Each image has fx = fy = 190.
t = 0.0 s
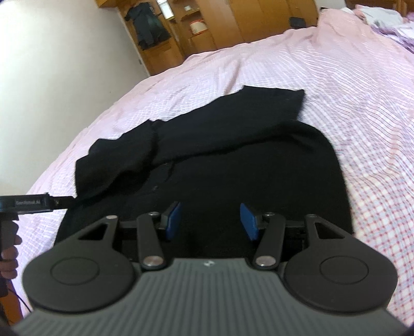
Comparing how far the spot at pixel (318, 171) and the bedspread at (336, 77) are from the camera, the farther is the bedspread at (336, 77).
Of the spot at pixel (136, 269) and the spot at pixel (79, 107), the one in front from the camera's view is the spot at pixel (136, 269).
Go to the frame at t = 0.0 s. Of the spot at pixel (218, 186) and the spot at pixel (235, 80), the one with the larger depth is the spot at pixel (235, 80).
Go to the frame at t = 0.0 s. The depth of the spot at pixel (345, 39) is 52.2 centimeters.
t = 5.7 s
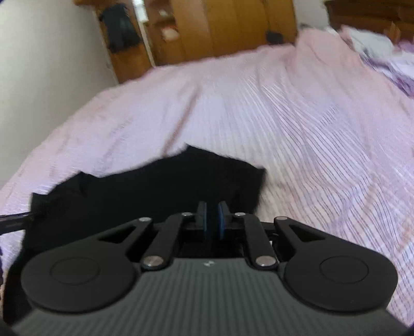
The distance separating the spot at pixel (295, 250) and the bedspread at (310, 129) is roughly 28.8 centimeters.
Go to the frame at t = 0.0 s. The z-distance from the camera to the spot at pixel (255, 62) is 59.5 centimeters.
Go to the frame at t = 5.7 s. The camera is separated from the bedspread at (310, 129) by 29.6 centimeters.
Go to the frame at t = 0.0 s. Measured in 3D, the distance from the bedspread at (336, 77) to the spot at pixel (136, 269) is 43.3 centimeters.
